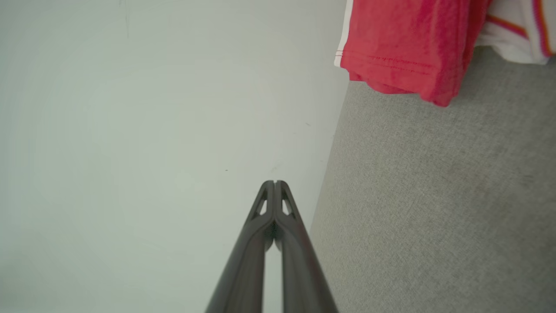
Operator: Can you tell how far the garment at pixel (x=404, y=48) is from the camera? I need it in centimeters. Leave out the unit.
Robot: 13.6
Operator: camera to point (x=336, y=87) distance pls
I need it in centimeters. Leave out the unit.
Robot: 50.7
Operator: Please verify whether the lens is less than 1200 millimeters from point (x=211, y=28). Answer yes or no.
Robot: Yes.
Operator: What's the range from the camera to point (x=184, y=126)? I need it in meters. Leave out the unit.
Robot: 0.538
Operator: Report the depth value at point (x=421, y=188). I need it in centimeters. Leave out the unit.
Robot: 17.0
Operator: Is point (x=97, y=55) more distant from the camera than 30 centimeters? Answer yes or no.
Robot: Yes.
